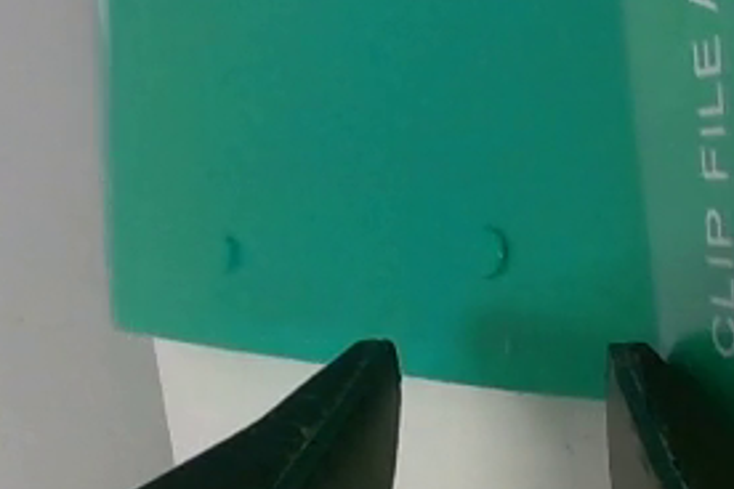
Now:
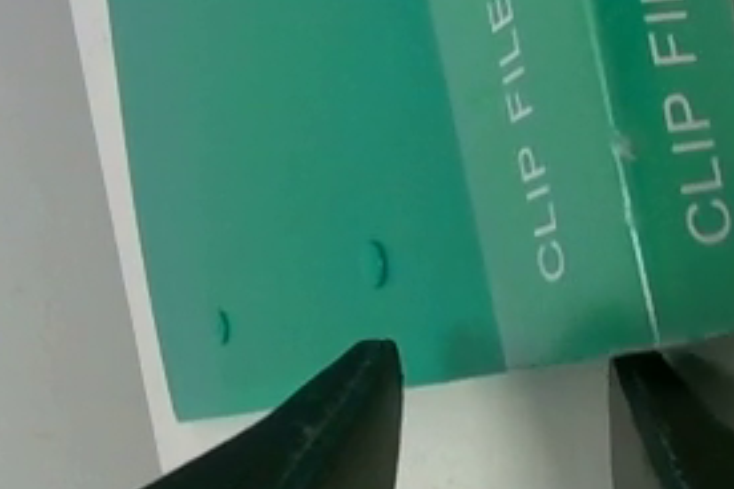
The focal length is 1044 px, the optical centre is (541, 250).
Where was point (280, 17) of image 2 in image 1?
out of view
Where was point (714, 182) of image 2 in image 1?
moved
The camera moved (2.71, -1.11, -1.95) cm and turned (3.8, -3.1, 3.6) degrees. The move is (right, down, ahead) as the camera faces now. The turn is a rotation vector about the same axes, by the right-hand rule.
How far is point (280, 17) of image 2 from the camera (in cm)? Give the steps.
Match in image 1: out of view, so can't triangulate
Depth ≈ 19.4 cm
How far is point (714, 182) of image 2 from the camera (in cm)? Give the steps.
Match in image 1: it moved, so can't triangulate
Depth ≈ 12.1 cm
